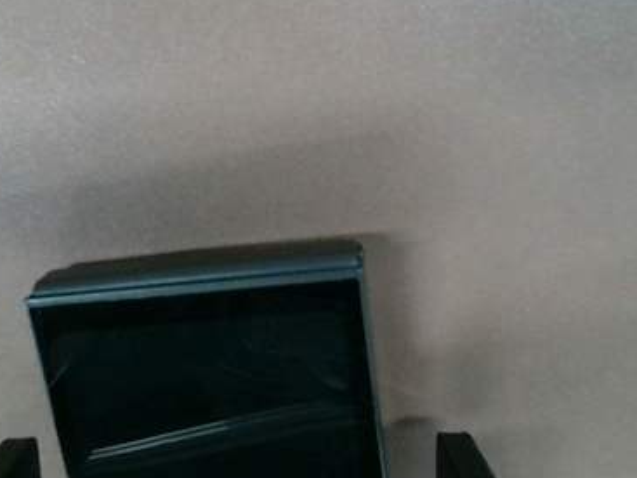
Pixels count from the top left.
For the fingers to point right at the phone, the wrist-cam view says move up.
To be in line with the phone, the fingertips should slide 0.005 m left.
